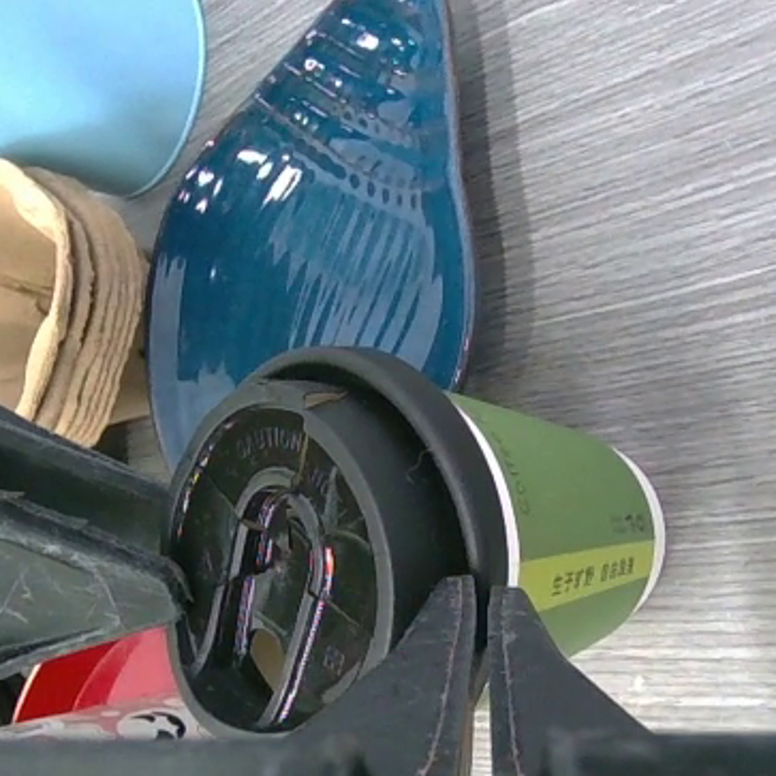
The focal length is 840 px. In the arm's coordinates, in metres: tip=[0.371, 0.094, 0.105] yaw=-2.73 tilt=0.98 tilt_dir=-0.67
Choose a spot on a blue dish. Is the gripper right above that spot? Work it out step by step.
Blue dish: at (315, 229)
Where the gripper would land: (597, 581)
Gap right in the image ≈ -0.138 m
Gap up in the image ≈ 0.108 m
Image right, in the arm's axes = (cos(yaw), sin(yaw)) = (cos(-2.73), sin(-2.73)) = (-0.916, -0.400)
Image up, in the arm's axes = (-sin(yaw), cos(yaw)) = (0.400, -0.916)
Move = gap right · image right + gap up · image up = -0.138 · (-0.916, -0.400) + 0.108 · (0.400, -0.916) = (0.170, -0.044) m
Target = tip + move = (0.371, 0.094) + (0.170, -0.044) = (0.541, 0.050) m
Distance to move = √(0.170² + (-0.044)²) = 0.176 m
Lined up (within 0.02 m)? 0.176 ≥ 0.02, so no
